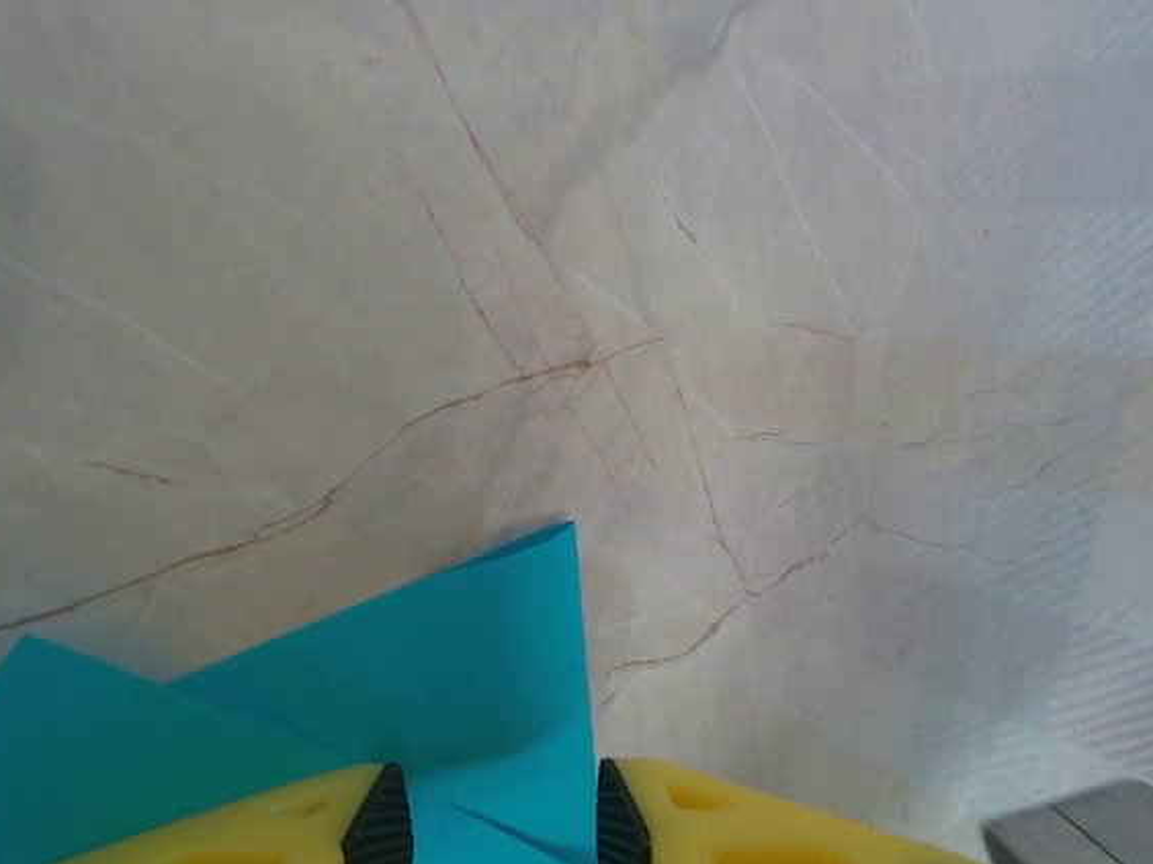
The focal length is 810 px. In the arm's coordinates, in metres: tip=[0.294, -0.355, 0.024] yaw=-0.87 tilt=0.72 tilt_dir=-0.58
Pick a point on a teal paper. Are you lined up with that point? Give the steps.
Teal paper: at (74, 756)
Spot straight below the gripper: (459, 772)
Error right in the image ≈ -0.041 m
Error up in the image ≈ 0.019 m
Image right, in the arm's axes = (cos(yaw), sin(yaw)) = (cos(-0.87), sin(-0.87)) = (0.645, -0.764)
Image up, in the arm's axes = (-sin(yaw), cos(yaw)) = (0.764, 0.645)
Move = error right × image right + error up × image up = -0.041 × (0.645, -0.764) + 0.019 × (0.764, 0.645) = (-0.012, 0.044) m
New position = tip + move = (0.294, -0.355) + (-0.012, 0.044) = (0.282, -0.311) m
Length of the move = √((-0.012)² + 0.044²) = 0.046 m
Lined up (within 0.02 m)? 0.046 ≥ 0.02, so no
